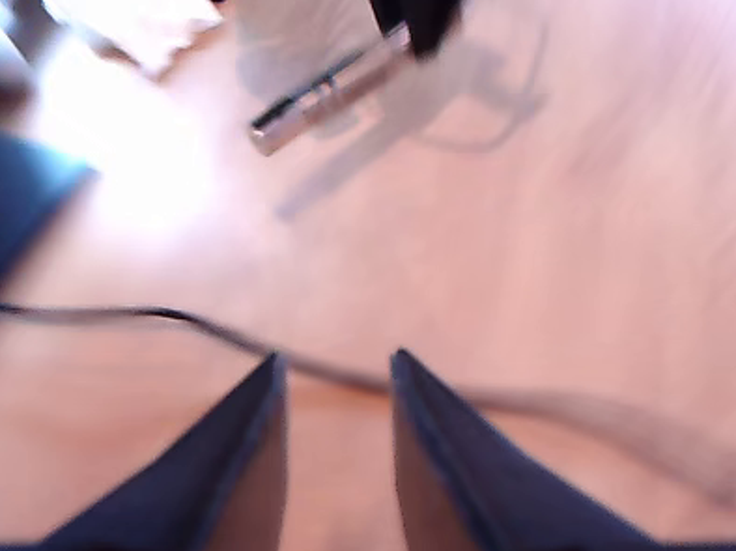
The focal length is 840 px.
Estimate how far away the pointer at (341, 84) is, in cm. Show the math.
True size ≈ 6.7 cm
Opposite edges: (254, 143), (408, 40)
Size in the image = √((408 - 254)² + (143 - 40)²) = 185 px
Distance = focal length · true size / size in the image = 840 · 6.7 / 185 = 30.4 cm
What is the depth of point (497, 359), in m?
0.328
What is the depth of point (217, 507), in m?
0.088
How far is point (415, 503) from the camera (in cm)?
11.2
